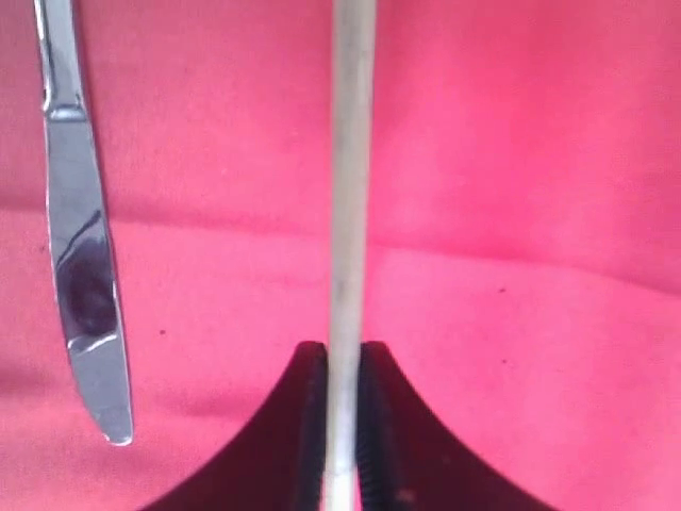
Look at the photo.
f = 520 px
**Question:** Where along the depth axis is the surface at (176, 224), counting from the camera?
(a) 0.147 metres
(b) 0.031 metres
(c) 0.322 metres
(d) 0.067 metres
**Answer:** (a)

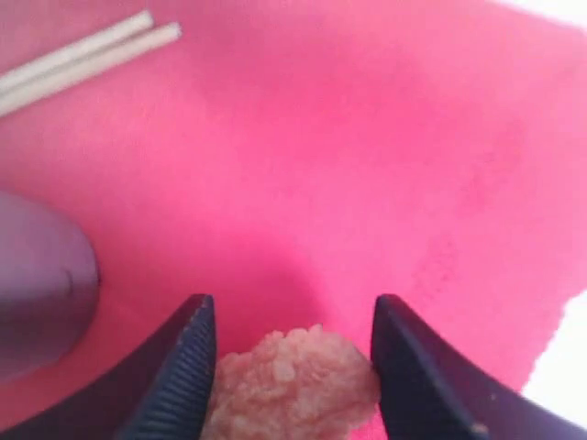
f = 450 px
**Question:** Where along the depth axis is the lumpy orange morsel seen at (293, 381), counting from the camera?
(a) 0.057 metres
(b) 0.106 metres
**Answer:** (b)

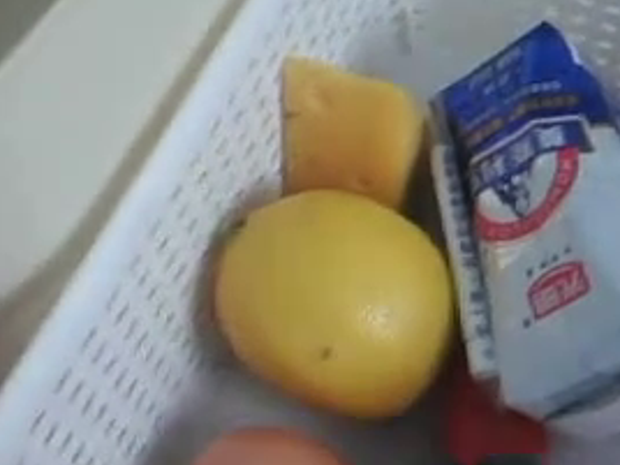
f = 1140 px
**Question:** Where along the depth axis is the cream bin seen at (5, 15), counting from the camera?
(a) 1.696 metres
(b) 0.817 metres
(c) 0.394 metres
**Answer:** (c)

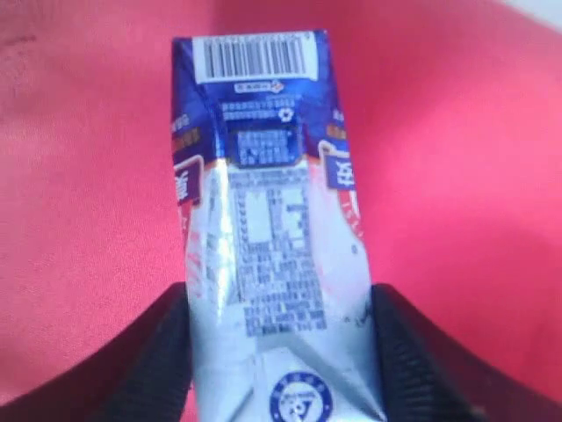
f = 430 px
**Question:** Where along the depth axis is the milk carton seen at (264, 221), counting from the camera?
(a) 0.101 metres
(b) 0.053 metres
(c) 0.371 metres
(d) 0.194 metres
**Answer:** (a)

